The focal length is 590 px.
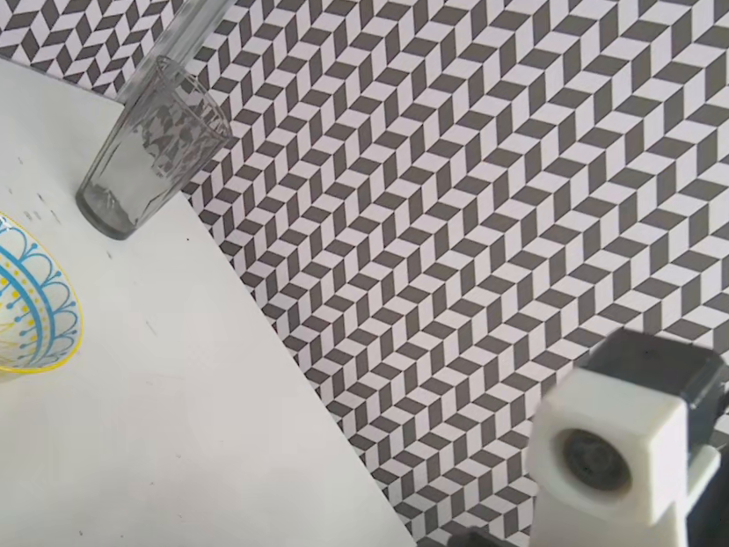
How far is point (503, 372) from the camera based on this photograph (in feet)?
2.281

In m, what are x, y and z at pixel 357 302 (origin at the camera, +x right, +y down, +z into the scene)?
(-0.011, 0.037, 0.734)

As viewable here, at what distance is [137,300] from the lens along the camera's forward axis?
0.513 meters

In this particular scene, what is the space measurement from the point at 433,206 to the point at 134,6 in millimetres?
395

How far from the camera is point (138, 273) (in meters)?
0.543

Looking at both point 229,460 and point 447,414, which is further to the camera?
point 447,414

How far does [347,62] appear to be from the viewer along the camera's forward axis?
0.730 meters

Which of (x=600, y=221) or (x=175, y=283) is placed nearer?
(x=175, y=283)

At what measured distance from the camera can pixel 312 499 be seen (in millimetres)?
547

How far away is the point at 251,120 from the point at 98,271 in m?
0.333

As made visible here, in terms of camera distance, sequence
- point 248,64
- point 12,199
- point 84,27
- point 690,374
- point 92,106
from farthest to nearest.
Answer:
1. point 248,64
2. point 92,106
3. point 84,27
4. point 12,199
5. point 690,374

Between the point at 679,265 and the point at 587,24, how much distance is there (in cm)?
23.9

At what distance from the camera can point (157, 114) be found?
488 mm

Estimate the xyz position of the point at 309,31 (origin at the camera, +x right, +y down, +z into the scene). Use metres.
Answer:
(-0.070, -0.258, 0.739)

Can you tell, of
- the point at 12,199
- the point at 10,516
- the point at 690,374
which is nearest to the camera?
the point at 690,374

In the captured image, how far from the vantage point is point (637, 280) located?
2.176 ft

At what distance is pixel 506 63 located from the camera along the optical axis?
690 mm

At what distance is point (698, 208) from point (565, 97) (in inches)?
6.36

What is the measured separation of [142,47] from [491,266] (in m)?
0.481

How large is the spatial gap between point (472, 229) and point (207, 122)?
31.5 cm

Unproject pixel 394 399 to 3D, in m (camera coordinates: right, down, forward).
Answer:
(0.034, 0.148, 0.726)

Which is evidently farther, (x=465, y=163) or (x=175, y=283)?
(x=465, y=163)

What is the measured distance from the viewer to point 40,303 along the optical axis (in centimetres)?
34.7
